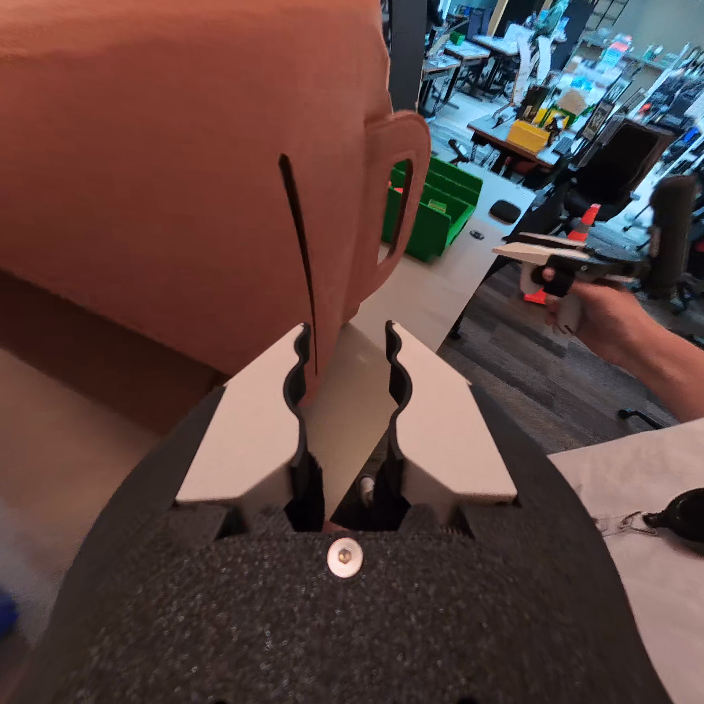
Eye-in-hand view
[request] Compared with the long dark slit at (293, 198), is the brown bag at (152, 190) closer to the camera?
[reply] Yes.
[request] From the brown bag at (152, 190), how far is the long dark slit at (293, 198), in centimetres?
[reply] approx 6.9 cm
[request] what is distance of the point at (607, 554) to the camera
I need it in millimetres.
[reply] The depth is 54 mm.
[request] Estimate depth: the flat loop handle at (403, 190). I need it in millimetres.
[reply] Roughly 292 mm from the viewpoint.
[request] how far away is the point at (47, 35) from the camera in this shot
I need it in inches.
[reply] I'd estimate 3.9 in.
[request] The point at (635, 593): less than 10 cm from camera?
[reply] No.
